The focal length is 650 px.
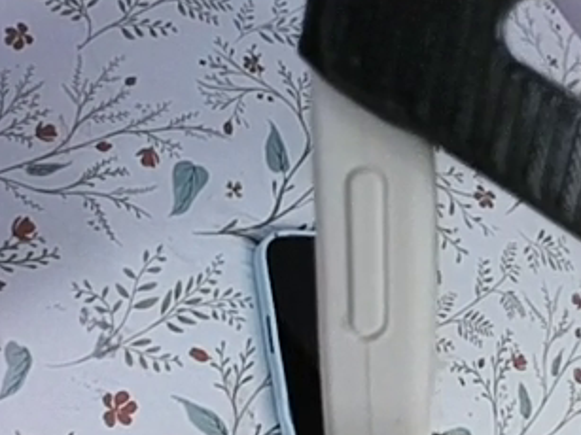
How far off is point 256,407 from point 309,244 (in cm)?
9.2

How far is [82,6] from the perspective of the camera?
1.148ft

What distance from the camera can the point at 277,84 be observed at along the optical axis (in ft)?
1.280

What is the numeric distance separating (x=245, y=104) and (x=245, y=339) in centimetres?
13.8

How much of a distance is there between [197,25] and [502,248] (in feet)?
0.807

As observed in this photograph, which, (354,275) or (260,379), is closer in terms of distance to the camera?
(354,275)

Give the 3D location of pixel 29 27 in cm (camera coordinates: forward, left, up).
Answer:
(33.0, 14.8, 10.1)

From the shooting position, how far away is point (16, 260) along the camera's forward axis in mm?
285

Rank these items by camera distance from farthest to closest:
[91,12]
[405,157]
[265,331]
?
1. [91,12]
2. [265,331]
3. [405,157]

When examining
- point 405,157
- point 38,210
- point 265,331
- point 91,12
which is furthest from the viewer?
point 91,12

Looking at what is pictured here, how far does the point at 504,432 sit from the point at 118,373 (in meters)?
0.225

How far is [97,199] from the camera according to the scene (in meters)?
0.315

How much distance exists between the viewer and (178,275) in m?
0.318

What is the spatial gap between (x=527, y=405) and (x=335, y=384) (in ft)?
1.168

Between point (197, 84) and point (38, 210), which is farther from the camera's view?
point (197, 84)

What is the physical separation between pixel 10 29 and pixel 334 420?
326 mm

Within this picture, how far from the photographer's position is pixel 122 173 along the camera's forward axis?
1.068ft

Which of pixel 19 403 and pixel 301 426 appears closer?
pixel 19 403

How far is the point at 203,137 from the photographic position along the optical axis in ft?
1.162

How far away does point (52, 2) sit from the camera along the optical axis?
1.121 feet

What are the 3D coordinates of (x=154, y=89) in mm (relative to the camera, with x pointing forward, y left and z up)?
(352, 77, 70)

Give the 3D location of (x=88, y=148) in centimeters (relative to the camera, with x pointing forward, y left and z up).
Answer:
(32.2, 10.5, 3.3)

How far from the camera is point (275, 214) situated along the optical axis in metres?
0.355
